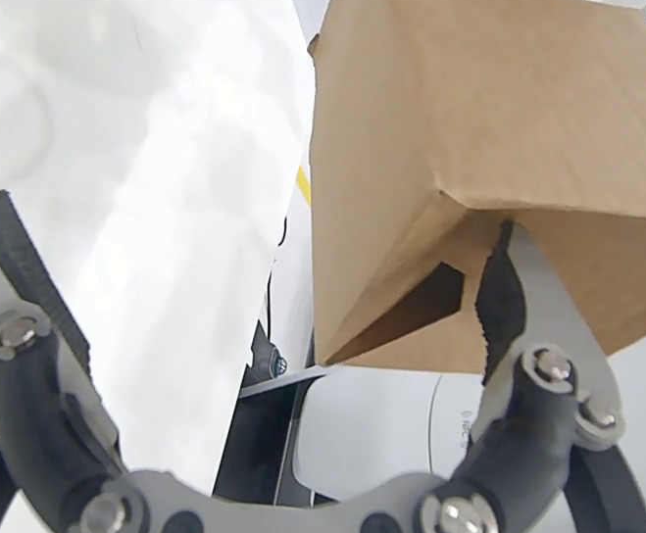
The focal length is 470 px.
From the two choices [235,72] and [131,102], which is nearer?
[131,102]

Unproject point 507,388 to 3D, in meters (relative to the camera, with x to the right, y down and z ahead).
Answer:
(0.032, 0.021, 0.086)

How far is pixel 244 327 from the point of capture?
0.489 meters

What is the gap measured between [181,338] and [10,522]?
0.171 meters

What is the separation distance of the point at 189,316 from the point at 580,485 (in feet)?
1.144

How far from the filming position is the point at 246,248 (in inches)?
19.38

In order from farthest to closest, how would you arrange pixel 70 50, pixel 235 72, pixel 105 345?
pixel 235 72, pixel 105 345, pixel 70 50

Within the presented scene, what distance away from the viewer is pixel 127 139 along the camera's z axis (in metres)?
0.316

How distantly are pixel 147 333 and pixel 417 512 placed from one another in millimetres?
312

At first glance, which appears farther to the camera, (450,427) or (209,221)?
(450,427)

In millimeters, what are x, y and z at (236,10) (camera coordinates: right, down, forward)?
(-91, -273, 465)

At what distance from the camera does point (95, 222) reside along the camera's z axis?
0.290 metres

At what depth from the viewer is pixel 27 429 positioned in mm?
70

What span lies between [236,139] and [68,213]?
238 mm

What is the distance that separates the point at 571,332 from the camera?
0.097 m

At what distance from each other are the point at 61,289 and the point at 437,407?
1.386 ft

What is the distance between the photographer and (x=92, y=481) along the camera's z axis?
6.8 cm

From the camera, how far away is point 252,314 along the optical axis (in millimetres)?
506

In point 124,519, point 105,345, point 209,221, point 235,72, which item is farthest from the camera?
point 235,72

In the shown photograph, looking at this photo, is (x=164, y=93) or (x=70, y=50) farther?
(x=164, y=93)

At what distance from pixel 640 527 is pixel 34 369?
0.098 m

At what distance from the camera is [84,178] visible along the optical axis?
279 millimetres

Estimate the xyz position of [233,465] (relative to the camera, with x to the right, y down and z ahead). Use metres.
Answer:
(-0.146, 0.323, 0.793)
